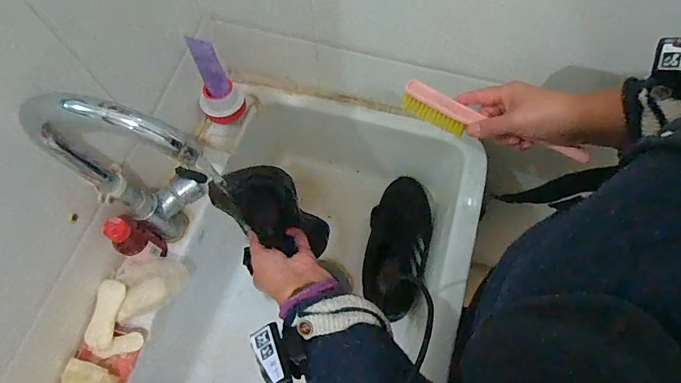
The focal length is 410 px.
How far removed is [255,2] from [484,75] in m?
0.334

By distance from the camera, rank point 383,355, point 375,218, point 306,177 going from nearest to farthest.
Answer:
point 383,355 → point 375,218 → point 306,177

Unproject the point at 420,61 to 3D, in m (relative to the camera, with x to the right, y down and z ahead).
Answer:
(0.114, -0.184, 0.584)

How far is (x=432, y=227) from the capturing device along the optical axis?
0.734 meters

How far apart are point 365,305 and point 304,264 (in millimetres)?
94

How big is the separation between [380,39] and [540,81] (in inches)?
8.70

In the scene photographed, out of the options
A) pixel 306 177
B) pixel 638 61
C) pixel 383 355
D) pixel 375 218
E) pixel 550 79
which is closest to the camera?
pixel 383 355

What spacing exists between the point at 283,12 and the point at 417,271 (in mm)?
446

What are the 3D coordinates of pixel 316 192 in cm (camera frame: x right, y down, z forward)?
(-4.7, 0.1, 81.5)

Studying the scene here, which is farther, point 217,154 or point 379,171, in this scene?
point 379,171

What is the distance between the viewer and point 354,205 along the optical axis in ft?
2.618

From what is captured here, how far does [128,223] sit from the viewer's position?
0.521m

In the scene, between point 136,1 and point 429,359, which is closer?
point 429,359

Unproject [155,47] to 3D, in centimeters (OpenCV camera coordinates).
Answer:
(-27.7, -21.6, 61.6)

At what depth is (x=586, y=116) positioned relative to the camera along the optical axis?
41.9 cm

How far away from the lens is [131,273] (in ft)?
1.831

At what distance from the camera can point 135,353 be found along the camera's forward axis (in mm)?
549

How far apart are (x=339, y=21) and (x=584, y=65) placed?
318 mm

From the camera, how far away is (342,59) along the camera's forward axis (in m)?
0.622

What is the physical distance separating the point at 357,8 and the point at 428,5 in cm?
9.2

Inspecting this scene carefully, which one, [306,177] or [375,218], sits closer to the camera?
[375,218]

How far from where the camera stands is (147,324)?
561 millimetres

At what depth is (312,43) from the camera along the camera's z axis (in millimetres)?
609
